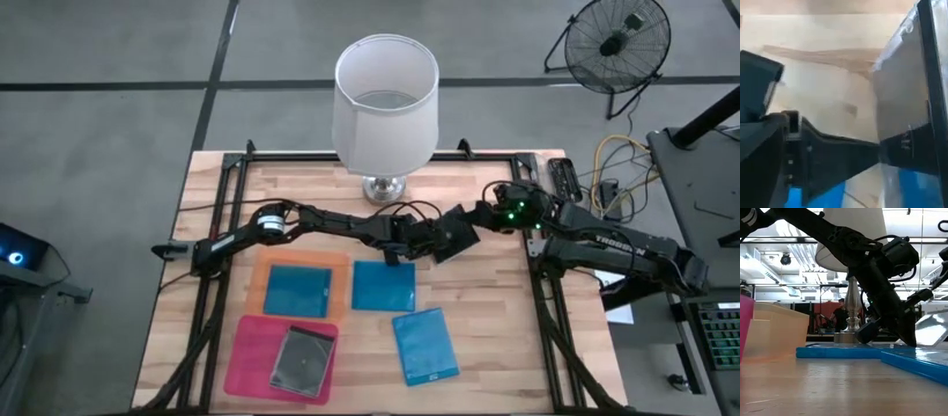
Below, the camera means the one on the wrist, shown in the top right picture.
distance from camera to point (774, 128): 101 millimeters
distance camera to point (751, 179): 81 millimeters
spatial distance point (845, 199) to point (774, 128): 209 millimeters
line length point (864, 79) to point (751, 179): 198 millimeters
depth at point (864, 79): 270 millimeters
closer to viewer point (773, 31) vs point (876, 17): Point (876, 17)
point (882, 34) distance from lens: 252 millimeters
point (845, 199) distance from lens: 290 millimeters
